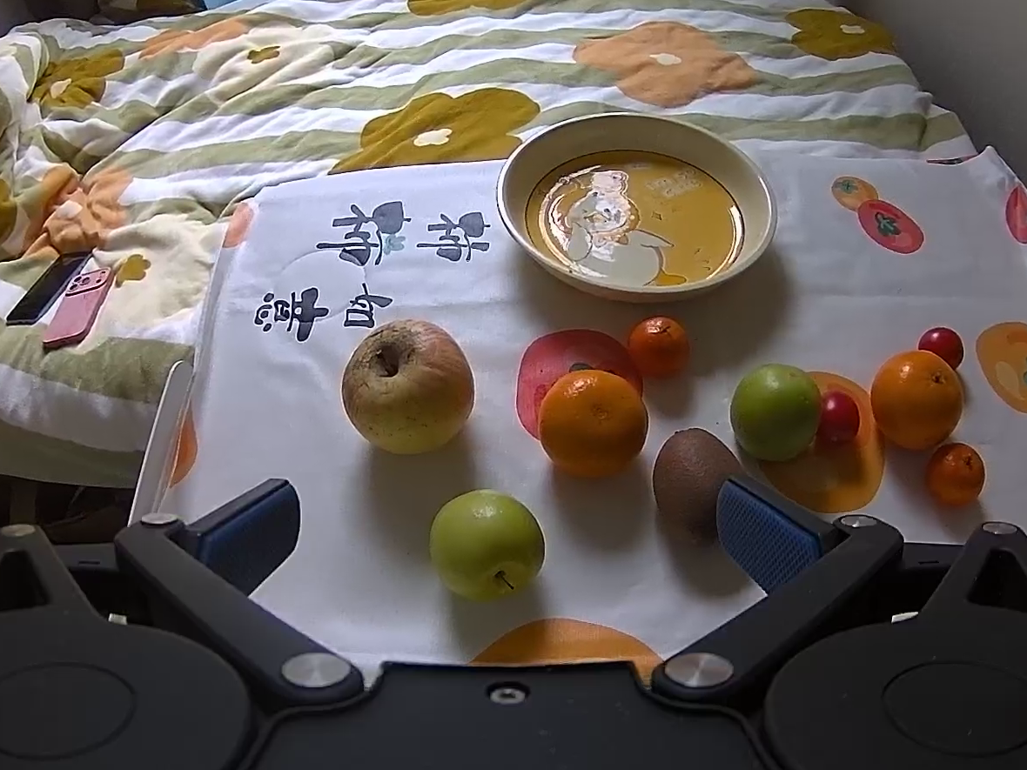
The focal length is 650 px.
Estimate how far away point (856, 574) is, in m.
0.078
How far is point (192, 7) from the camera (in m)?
1.422
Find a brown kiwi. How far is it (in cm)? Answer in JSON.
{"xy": [693, 480], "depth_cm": 31.4}
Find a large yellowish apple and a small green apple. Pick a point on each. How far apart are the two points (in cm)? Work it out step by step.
Large yellowish apple: pixel (407, 385), depth ~ 33.0 cm
Small green apple: pixel (486, 544), depth ~ 28.9 cm
Offset in the image plane ~ 8.2 cm
Depth offset = 33.0 - 28.9 = 4.1 cm
Total distance = sqrt(offset in the image plane**2 + depth offset**2) = sqrt(8.2**2 + 4.1**2) = 9.2 cm
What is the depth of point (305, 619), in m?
0.309
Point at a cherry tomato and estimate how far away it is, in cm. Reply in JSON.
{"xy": [838, 418], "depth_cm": 34.0}
